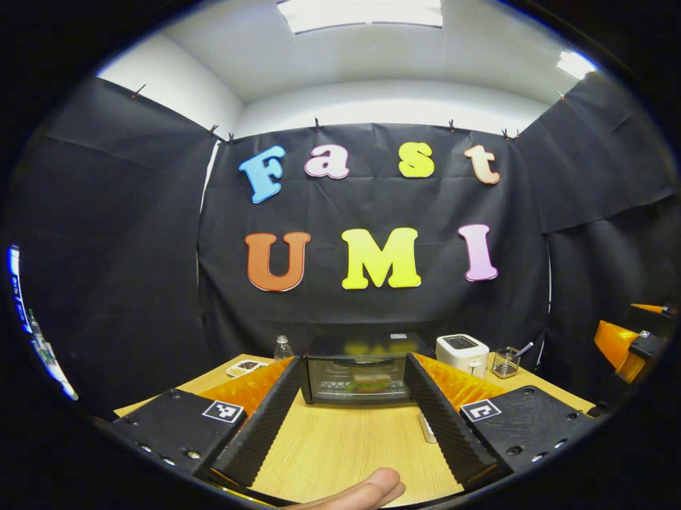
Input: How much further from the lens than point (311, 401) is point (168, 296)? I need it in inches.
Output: About 11.6 inches.
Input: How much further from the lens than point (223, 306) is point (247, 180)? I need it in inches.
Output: About 5.9 inches.
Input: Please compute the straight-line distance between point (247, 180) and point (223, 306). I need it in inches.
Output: Around 29.2 inches, point to point.
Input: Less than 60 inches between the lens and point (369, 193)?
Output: Yes.
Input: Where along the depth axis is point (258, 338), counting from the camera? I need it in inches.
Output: Looks like 35.6 inches.
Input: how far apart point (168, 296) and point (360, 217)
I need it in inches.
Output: Around 37.2 inches.
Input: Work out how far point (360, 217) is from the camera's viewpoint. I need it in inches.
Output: I'd estimate 39.0 inches.
